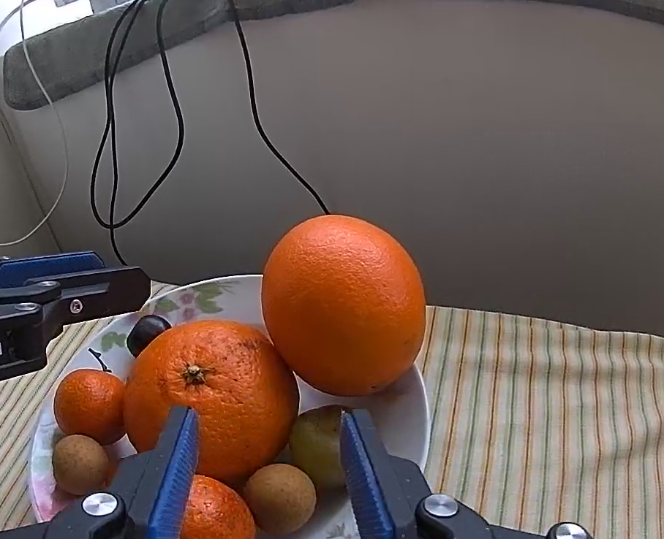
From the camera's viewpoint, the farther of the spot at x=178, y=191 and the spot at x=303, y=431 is the spot at x=178, y=191.
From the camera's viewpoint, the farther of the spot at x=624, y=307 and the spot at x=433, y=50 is the spot at x=624, y=307.
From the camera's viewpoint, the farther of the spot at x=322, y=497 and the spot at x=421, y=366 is the spot at x=421, y=366.
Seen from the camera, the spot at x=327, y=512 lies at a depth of 6.0 inches.
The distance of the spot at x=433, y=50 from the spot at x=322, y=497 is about 11.6 inches.
